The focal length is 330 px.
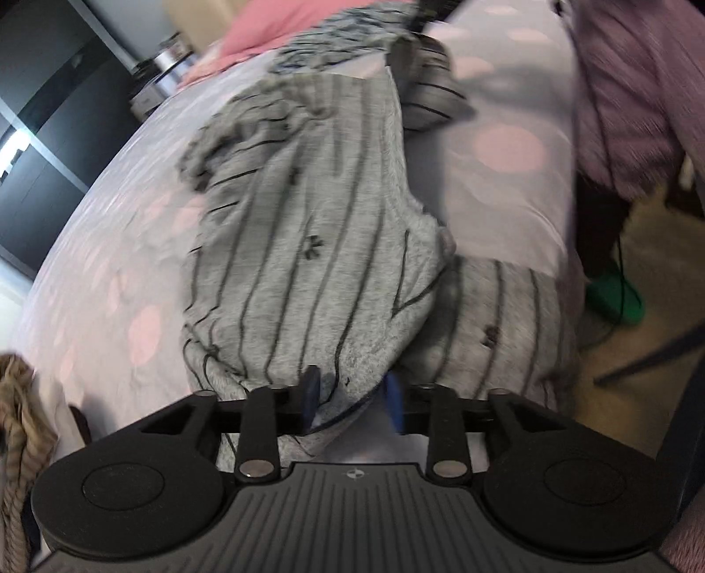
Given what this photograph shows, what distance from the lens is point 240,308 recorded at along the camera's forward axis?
0.706ft

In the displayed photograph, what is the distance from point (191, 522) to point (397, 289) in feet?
0.507

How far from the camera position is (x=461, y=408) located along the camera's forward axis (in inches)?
3.55

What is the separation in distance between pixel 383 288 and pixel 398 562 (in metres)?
0.154

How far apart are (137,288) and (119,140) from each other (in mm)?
2311

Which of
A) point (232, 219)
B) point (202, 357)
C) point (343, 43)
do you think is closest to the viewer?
point (202, 357)

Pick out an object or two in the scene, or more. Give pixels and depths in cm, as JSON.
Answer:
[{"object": "bed", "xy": [507, 185], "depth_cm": 22.6}, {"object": "grey striped garment", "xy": [309, 247], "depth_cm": 21.9}]

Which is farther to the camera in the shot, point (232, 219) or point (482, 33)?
point (482, 33)

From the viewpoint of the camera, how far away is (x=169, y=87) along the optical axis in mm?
1395

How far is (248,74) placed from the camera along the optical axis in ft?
2.436

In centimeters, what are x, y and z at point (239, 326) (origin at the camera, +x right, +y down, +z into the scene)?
(-7.6, 2.1, 20.6)

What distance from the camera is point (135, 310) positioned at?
0.364 m

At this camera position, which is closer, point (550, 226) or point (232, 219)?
point (550, 226)

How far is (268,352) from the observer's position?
192mm

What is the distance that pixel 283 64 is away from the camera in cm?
55.8

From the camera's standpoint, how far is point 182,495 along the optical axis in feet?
0.158

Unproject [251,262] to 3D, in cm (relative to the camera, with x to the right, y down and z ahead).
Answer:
(-7.7, -2.4, 23.7)

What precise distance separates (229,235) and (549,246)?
23.6 centimetres
